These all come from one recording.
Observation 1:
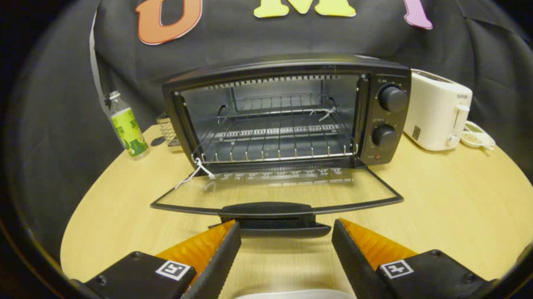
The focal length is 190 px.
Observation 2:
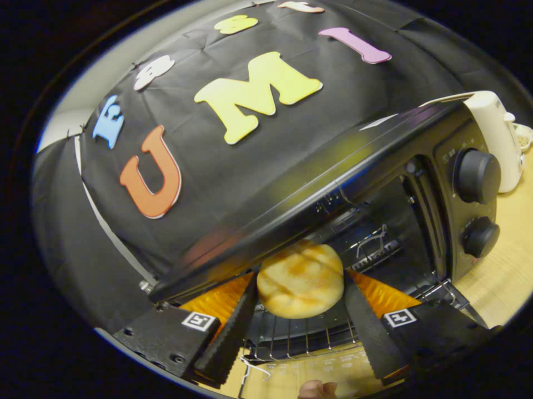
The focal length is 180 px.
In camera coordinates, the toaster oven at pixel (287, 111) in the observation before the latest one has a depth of 42.3 cm.
